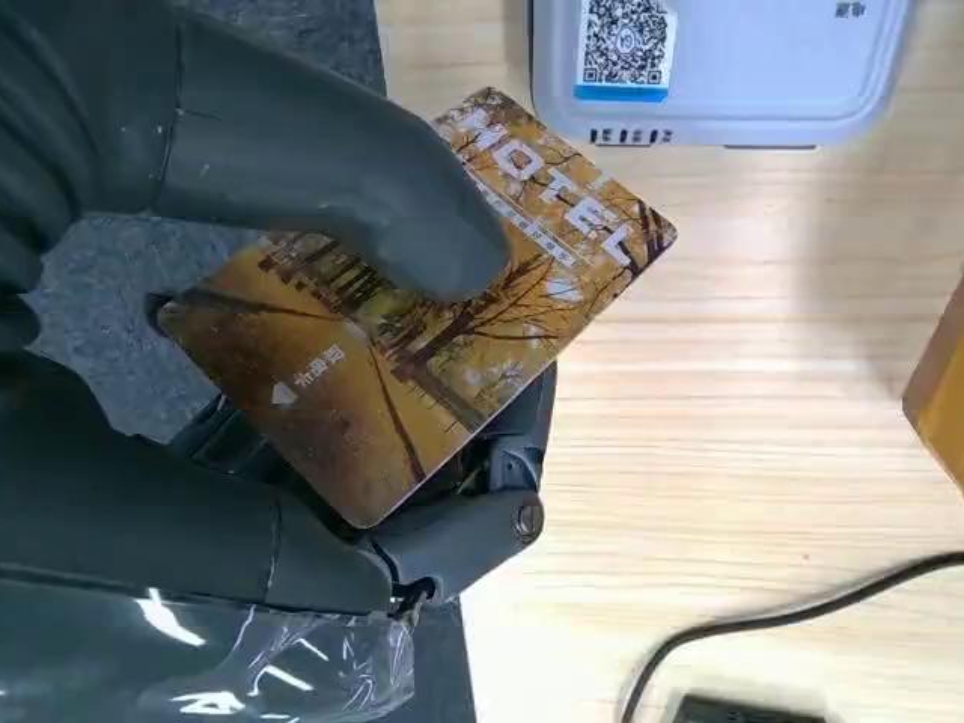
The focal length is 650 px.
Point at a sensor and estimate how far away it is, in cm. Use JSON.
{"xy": [717, 65], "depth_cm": 16.1}
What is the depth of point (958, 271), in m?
0.198
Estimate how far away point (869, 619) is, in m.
0.279
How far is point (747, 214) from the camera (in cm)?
19.9
